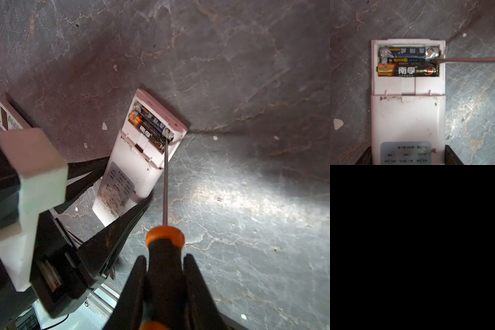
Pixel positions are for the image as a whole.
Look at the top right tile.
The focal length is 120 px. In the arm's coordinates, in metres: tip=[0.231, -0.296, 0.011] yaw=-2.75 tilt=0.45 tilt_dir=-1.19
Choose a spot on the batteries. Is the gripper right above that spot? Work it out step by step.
Batteries: at (409, 54)
Spot straight below the gripper: (407, 153)
Error right in the image ≈ 0.002 m
Error up in the image ≈ 0.072 m
Image right, in the arm's axes = (cos(yaw), sin(yaw)) = (cos(-2.75), sin(-2.75)) = (-0.924, -0.382)
Image up, in the arm's axes = (-sin(yaw), cos(yaw)) = (0.382, -0.924)
Move = error right × image right + error up × image up = 0.002 × (-0.924, -0.382) + 0.072 × (0.382, -0.924) = (0.026, -0.067) m
Goal = tip + move = (0.231, -0.296) + (0.026, -0.067) = (0.257, -0.363) m
Distance to move = √(0.026² + (-0.067)²) = 0.072 m
Lined up (within 0.02 m)? 0.072 ≥ 0.02, so no
